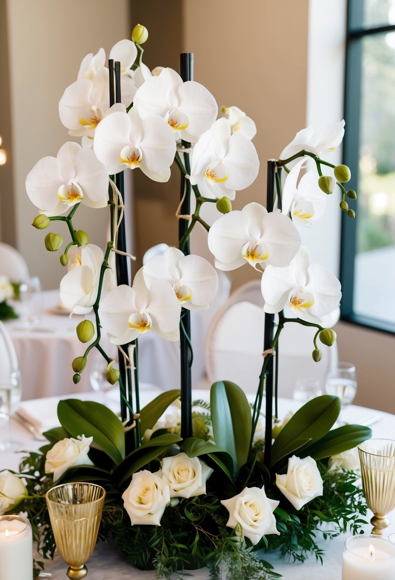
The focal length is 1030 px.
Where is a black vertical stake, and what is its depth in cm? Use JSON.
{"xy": [184, 313], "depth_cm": 114.6}
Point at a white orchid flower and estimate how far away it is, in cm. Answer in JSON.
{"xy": [252, 238], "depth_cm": 106.9}
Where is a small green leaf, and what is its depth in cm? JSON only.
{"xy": [94, 425], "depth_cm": 121.4}
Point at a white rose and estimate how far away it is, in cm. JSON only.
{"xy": [252, 513], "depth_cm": 108.3}
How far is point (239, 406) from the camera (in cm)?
121.8
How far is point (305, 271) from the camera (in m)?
1.110
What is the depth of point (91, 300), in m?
1.088
